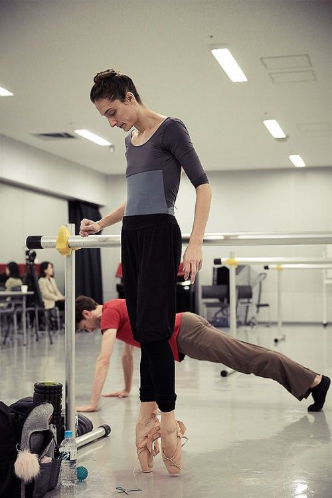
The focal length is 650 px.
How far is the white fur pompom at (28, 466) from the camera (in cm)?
200.2
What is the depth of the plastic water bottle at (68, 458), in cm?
220.4
